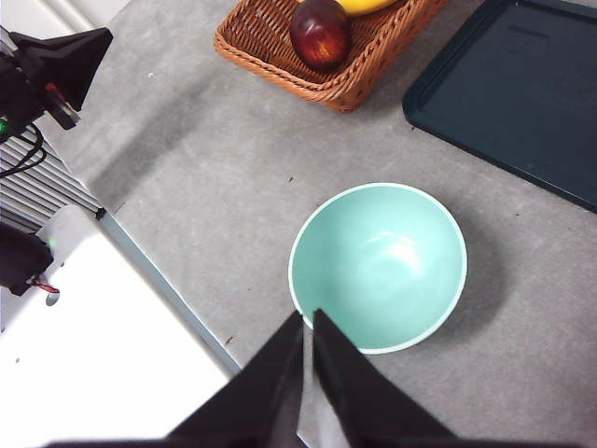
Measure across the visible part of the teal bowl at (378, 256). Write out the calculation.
True size ≈ 11.5 cm
Edges: (302, 227), (456, 303)
Size in the image = √((456 - 302)² + (303 - 227)²) = 172 px
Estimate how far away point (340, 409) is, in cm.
7.7
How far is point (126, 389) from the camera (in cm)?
37.1
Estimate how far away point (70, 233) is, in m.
0.487
